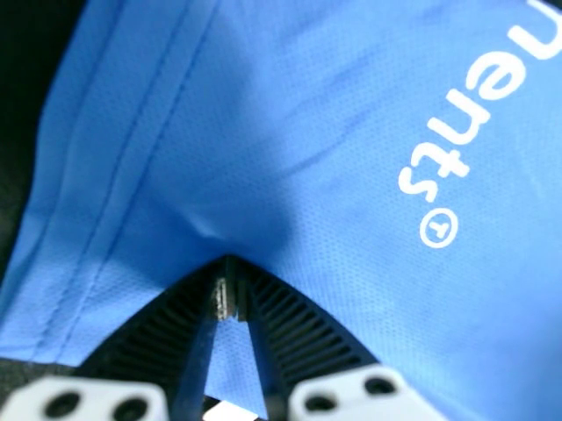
The straight-line distance between the blue shirt near <351, 132> and pixel <310, 90> is 0.7 inches.
The distance between the lens and the blue shirt near <351, 132> is 5.0 inches.
The distance from pixel <107, 329> to pixel <152, 326> is 1.8 inches.
The range from the camera to pixel <400, 265> is 5.7 inches.
Between pixel <107, 329> and pixel <168, 35>, the one that lies farther from the camera is pixel <107, 329>.
Seen from the camera, of pixel <349, 191> and pixel <152, 326> the further one is pixel <349, 191>.
